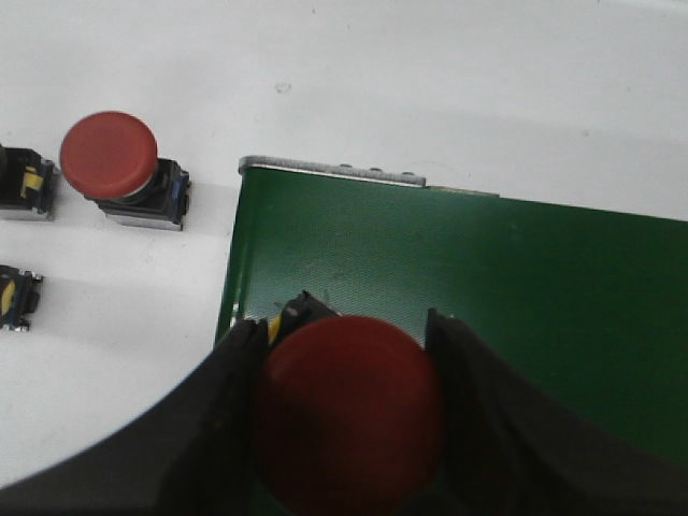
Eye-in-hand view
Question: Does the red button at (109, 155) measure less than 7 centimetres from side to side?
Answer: yes

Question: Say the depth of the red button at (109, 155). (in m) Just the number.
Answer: 0.218

